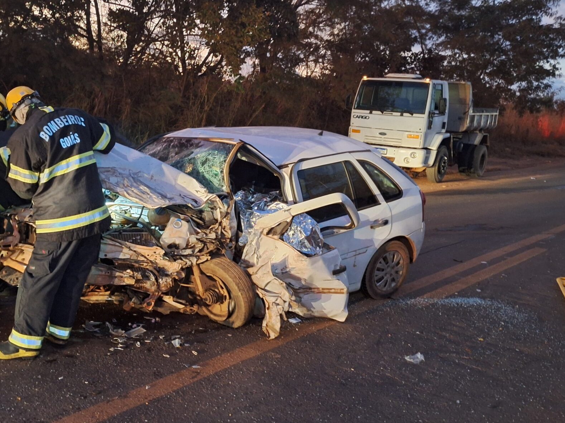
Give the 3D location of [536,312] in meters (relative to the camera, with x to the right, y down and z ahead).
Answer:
(2.19, 0.88, 5.80)

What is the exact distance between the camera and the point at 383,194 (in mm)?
5703

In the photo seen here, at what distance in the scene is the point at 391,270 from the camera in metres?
5.76

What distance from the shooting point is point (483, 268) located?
7122mm

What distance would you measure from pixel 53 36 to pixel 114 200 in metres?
8.45

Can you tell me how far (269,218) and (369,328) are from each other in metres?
1.21

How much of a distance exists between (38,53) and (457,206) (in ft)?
26.4

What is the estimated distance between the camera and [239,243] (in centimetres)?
453

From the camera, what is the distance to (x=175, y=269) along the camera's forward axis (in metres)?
4.21

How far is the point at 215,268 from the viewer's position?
4327 mm

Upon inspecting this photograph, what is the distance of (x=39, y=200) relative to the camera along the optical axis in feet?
11.9

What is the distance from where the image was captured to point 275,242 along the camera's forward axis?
4495 mm

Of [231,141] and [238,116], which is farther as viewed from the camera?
[238,116]

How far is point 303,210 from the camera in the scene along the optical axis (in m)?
4.63

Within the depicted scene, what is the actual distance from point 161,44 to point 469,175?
8.85m

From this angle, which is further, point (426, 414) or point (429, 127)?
point (429, 127)

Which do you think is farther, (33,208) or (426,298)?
(426,298)

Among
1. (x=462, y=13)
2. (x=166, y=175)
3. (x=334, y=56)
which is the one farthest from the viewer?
(x=462, y=13)

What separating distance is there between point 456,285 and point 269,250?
2.61 meters

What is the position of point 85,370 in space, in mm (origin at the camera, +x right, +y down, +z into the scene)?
(-1173, 952, 3679)

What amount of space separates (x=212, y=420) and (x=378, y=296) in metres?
2.69

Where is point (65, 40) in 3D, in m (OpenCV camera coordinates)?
(-4.26, -3.36, 12.10)

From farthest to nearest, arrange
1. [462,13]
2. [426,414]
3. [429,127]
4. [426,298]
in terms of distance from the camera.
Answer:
[462,13], [429,127], [426,298], [426,414]
